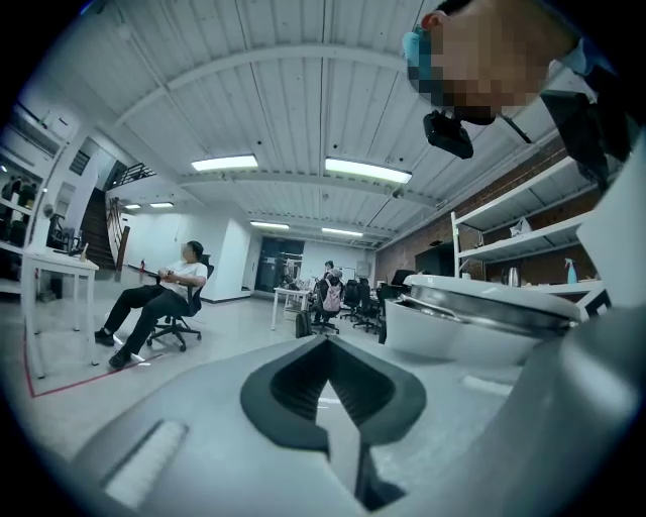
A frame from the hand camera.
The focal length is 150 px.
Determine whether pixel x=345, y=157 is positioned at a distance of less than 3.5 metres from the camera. Yes.
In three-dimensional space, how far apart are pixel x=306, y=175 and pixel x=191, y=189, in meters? ~3.13 metres.
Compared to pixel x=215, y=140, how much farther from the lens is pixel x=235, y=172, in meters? ~0.78 metres.
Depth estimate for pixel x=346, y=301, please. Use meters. ~4.30 metres.
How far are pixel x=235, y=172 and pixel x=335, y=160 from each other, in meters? ~2.11 metres.
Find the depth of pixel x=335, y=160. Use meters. ~1.74 metres.
